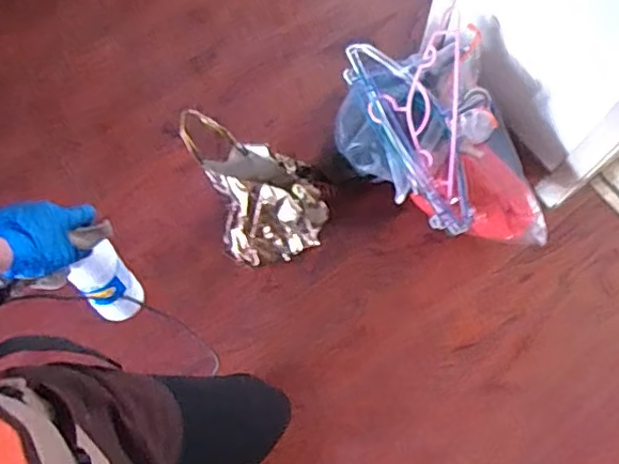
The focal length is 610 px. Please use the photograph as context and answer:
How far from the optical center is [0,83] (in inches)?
68.18

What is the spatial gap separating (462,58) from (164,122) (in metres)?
0.773

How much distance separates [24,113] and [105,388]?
51.22 inches

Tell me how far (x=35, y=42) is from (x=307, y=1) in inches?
30.48

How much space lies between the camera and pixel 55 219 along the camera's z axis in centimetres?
66.2

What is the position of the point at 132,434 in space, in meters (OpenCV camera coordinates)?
(-0.173, 0.198, 0.606)

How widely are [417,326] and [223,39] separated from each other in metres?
0.955

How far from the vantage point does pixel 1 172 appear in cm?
157.9

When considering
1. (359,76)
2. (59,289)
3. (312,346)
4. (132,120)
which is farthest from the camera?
(132,120)

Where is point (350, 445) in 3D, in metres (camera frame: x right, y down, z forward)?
(0.094, 0.490, 1.393)

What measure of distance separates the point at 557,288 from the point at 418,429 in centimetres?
48.7

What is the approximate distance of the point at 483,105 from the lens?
1.281 meters

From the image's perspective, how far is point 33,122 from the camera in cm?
167.6

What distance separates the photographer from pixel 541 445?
1.360 m

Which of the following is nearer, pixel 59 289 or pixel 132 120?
pixel 59 289

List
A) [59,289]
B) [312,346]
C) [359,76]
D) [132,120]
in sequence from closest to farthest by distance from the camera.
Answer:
[59,289] < [359,76] < [312,346] < [132,120]

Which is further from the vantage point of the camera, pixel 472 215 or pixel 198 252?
pixel 198 252

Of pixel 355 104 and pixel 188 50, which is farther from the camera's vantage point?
pixel 188 50

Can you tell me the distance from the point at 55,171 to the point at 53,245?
3.328 feet

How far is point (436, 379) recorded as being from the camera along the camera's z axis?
1.424 meters

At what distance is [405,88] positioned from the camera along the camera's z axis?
4.263 ft

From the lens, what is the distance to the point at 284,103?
167.7cm

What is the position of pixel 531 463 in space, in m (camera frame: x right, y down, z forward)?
(0.502, 0.523, 1.348)
